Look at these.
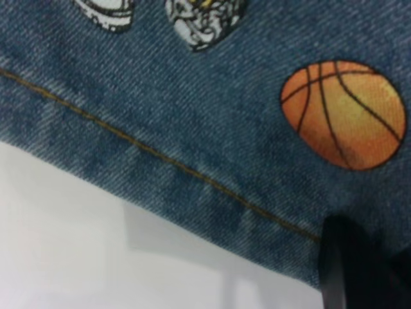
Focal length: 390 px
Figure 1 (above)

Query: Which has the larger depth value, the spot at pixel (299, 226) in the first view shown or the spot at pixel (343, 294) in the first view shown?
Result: spot at pixel (299, 226) in the first view shown
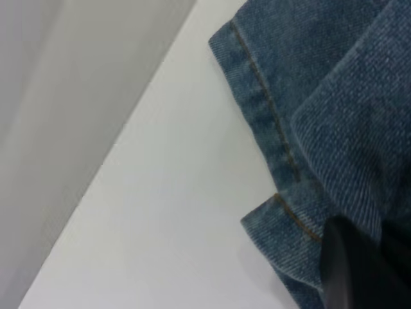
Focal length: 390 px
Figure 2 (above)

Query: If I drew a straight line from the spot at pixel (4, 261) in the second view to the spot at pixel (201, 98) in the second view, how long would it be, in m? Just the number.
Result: 0.225
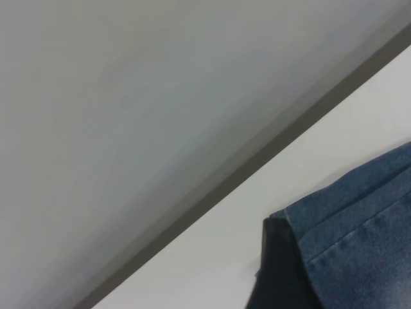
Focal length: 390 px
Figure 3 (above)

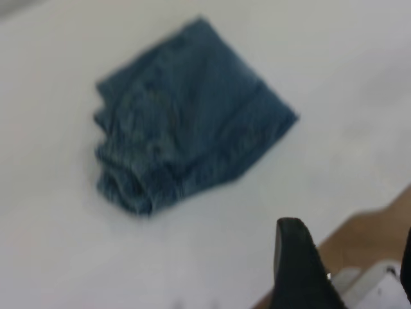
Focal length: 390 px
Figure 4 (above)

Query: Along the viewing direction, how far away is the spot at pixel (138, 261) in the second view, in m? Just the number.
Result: 0.240
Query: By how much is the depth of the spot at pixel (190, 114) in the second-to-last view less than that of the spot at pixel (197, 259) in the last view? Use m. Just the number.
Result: 0.072
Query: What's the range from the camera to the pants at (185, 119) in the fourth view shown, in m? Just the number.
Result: 0.555
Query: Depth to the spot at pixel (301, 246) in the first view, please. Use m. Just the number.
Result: 0.129
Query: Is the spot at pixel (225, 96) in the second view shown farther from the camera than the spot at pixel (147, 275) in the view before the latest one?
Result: No
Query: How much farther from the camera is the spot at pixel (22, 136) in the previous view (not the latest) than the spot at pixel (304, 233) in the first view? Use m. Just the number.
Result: 0.246
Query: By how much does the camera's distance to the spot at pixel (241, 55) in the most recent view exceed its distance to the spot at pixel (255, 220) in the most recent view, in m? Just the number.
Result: 0.087
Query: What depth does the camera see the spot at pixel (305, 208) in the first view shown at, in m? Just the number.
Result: 0.126
